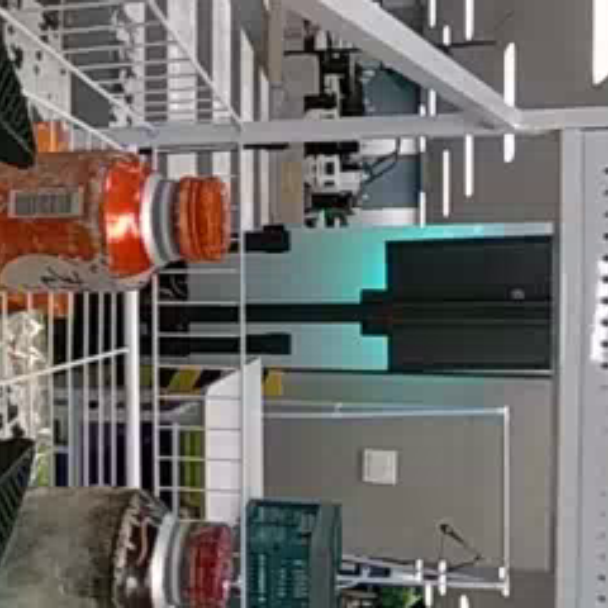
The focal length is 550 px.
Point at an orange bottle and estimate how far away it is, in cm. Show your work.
Position in the image: (74, 224)
Endpoints: (78, 153), (78, 290)
Apparent size = 290 − 153 = 137 px
Actual size ≈ 5.9 cm
Distance from the camera = focal length × actual size ÷ apparent size = 550 × 5.9 ÷ 137 = 23.7 cm
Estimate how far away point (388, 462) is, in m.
2.02
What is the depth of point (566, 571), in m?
0.41
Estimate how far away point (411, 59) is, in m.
0.29
